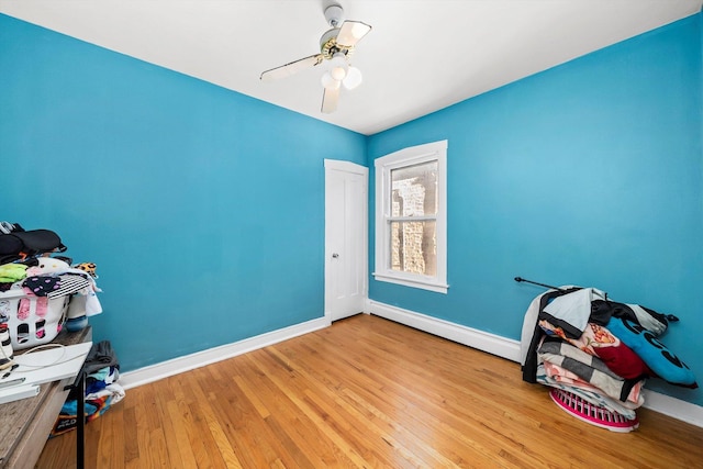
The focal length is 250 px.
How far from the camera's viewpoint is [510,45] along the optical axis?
2.02 metres

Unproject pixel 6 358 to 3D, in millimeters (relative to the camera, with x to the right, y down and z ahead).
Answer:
(-1475, 530, 1088)

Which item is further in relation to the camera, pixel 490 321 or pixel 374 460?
pixel 490 321

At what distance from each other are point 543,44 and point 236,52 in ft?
8.07

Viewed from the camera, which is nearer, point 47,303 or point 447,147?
point 47,303

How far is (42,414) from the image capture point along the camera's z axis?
0.90 meters

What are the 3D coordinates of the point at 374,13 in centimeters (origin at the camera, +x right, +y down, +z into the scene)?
(15, -148, 171)

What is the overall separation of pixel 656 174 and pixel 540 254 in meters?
0.93

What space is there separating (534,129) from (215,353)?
3806 mm

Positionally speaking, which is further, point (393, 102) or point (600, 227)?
point (393, 102)

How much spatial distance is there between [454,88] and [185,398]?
3.75 meters

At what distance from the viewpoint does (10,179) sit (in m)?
1.75

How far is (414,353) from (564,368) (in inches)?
50.1

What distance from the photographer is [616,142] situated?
202cm

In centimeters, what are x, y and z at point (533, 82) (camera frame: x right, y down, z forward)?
(172, -144, 242)

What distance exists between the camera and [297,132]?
320 cm

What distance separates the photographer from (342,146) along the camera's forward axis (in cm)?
370

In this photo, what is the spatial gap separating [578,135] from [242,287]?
137 inches

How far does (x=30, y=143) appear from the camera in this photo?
1.81 m

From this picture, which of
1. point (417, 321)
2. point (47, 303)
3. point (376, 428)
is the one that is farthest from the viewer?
point (417, 321)

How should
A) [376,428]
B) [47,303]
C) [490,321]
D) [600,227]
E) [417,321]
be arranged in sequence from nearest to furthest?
[47,303] → [376,428] → [600,227] → [490,321] → [417,321]

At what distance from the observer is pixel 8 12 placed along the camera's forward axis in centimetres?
172

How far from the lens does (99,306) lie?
153 centimetres
